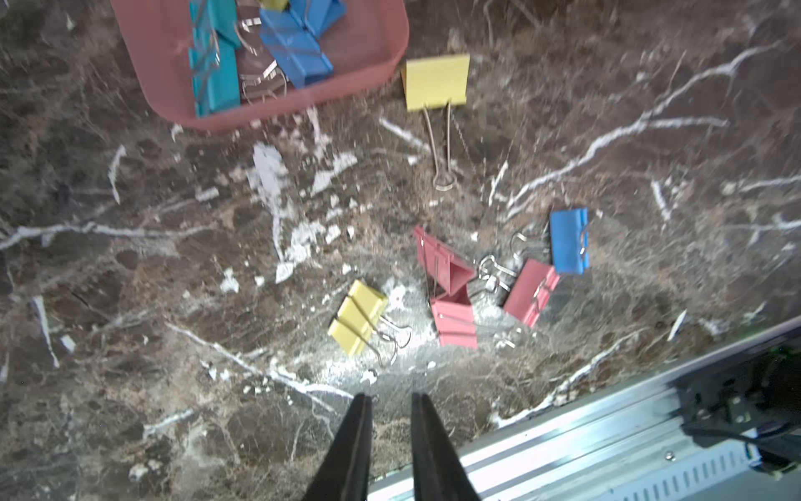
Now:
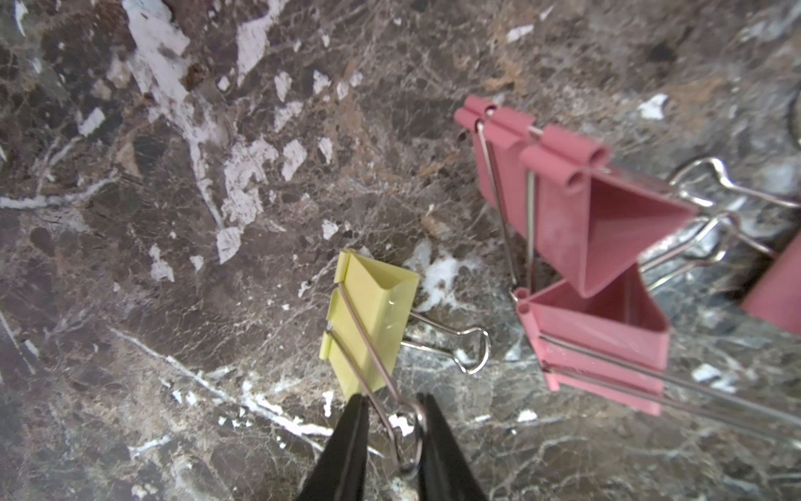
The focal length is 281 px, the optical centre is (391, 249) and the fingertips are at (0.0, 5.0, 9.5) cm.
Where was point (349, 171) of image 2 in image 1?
[360, 243]
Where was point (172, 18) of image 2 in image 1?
[281, 160]
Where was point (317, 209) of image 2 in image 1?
[341, 258]
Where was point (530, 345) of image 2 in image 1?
[433, 328]
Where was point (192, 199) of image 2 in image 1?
[266, 245]
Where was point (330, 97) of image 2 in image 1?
[356, 210]
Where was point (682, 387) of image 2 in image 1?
[488, 345]
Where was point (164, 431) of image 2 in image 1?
[189, 406]
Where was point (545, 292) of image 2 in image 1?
[440, 297]
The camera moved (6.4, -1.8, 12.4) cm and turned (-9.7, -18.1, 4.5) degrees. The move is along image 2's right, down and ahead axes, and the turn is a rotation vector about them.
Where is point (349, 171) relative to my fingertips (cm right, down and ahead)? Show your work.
Same point in image 1: (360, 243)
Lens distortion: small
Corrected for the turn = (360, 243) rotated by (9.7, 18.1, -4.5) degrees = (448, 193)
Shift in x = 448 - 349 = 99 px
Pixels from centre = 448 - 391 = 57 px
Depth = (focal length × move right - pixels from centre × move ahead) / shift = (281 × 6.4 - 57 × 12.4) / 99 = (1798.4 - 706.8) / 99 = 1091.6 / 99 = 11.0 cm
Right of the camera ≈ -1.7 cm
Down from the camera ≈ -2.9 cm
From the fingertips = (right, down, depth) - fingertips = (-1.7, -2.9, 11.0) - (0.0, 5.0, 9.5) = (-1.7, -7.9, 1.5) cm
Would the fingertips close on that exact spot? no
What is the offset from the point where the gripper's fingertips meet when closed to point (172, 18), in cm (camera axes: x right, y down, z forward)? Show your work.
Same point in image 1: (281, 160)
Lens distortion: small
Corrected for the turn = (281, 160) rotated by (9.7, 18.1, -4.5) degrees = (363, 119)
Shift in x = 363 - 172 = 191 px
Pixels from centre = 363 - 391 = -28 px
Depth = (focal length × move right - pixels from centre × move ahead) / shift = (281 × 6.4 - (-28) × 12.4) / 191 = (1798.4 - (-347.2)) / 191 = 2145.6 / 191 = 11.2 cm
Right of the camera ≈ -8.7 cm
Down from the camera ≈ -8.6 cm
From the fingertips = (right, down, depth) - fingertips = (-8.7, -8.6, 11.2) - (0.0, 5.0, 9.5) = (-8.7, -13.6, 1.7) cm
Would the fingertips close on that exact spot? no
